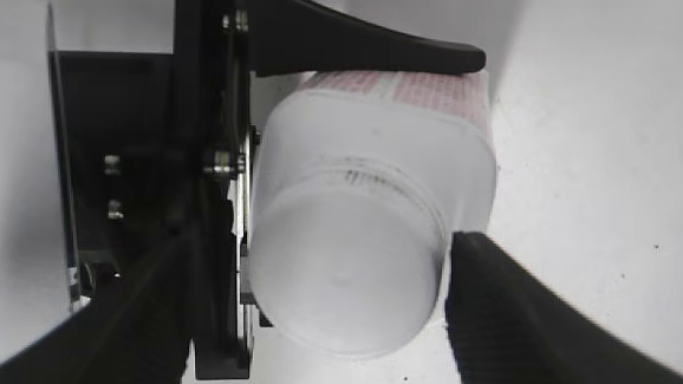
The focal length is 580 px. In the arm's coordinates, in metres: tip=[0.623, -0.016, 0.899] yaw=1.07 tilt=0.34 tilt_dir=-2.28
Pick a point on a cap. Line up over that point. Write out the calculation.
Cap: at (342, 273)
Spot straight below the gripper: (320, 278)
Gap right in the image ≈ 0.006 m
Gap up in the image ≈ 0.006 m
Image right, in the arm's axes = (cos(yaw), sin(yaw)) = (cos(1.07), sin(1.07)) = (0.480, 0.877)
Image up, in the arm's axes = (-sin(yaw), cos(yaw)) = (-0.877, 0.480)
Move = gap right · image right + gap up · image up = 0.006 · (0.480, 0.877) + 0.006 · (-0.877, 0.480) = (-0.002, 0.008) m
Goal = tip + move = (0.623, -0.016) + (-0.002, 0.008) = (0.621, -0.008) m
Length of the move = √((-0.002)² + 0.008²) = 0.008 m
Already lined up (within 0.02 m)? 0.008 < 0.02, so yes
